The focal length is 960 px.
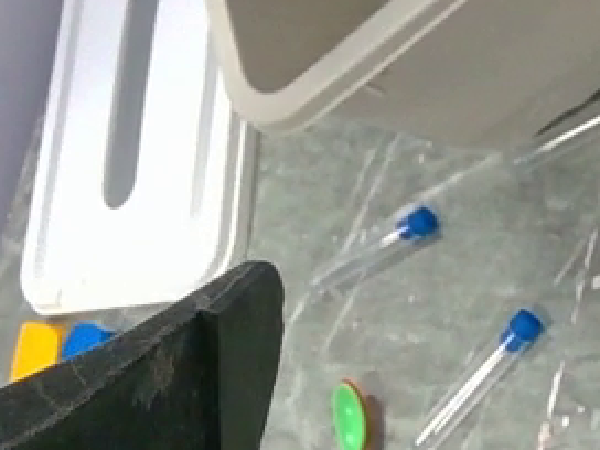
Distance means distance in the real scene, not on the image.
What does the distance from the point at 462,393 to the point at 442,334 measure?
31 millimetres

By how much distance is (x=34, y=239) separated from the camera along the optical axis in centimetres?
71.1

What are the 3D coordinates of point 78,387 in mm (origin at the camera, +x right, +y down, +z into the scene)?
(-21, 16, 104)

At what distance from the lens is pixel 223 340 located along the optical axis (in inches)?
5.20

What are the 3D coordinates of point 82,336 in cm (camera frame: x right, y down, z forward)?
(-12.9, 6.8, 64.1)

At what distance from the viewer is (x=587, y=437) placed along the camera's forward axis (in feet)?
1.261

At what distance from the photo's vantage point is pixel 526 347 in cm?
41.2

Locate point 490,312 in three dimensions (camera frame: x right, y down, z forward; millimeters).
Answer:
(87, 40, 433)

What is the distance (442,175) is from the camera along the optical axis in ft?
1.546

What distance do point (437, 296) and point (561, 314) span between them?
0.070 meters

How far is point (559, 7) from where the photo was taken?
12.84 inches

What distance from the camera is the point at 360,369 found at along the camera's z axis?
48.6 centimetres

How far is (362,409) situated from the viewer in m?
0.465

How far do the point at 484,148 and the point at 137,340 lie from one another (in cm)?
31.8

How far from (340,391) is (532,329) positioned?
10.9 cm

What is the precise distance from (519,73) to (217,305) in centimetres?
26.0

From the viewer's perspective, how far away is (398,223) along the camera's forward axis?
18.65 inches

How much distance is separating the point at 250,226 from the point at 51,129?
223mm
